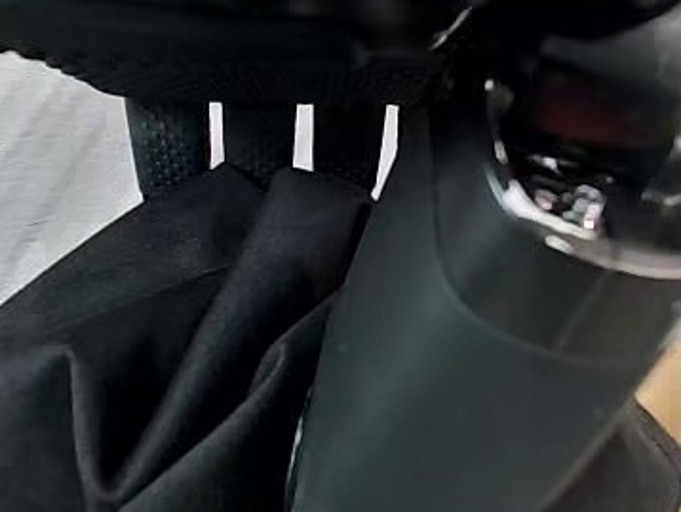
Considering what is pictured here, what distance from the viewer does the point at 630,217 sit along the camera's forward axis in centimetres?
6.4

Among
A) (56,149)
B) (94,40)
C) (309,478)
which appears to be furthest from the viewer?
(56,149)

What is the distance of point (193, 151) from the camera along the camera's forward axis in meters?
0.114

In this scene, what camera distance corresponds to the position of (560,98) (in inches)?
2.51

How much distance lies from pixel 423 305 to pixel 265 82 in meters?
0.036

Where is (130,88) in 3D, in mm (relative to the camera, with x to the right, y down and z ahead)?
(-30, -24, 80)

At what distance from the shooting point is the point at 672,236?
63 millimetres

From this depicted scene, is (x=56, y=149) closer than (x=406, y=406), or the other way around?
(x=406, y=406)

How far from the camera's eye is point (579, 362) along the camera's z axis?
2.57 inches

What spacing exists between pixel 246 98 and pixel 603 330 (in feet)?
0.183

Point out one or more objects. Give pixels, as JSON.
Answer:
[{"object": "black garment", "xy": [78, 438]}]

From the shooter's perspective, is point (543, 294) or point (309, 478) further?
point (309, 478)

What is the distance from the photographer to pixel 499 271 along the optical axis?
0.205 feet

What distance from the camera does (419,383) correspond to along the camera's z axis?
72 millimetres

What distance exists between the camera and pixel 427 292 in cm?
6.8

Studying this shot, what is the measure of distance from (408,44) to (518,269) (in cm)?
2.7

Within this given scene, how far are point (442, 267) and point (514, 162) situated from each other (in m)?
0.014

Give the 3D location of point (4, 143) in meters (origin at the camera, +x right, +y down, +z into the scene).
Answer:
(-0.351, -0.117, 0.582)
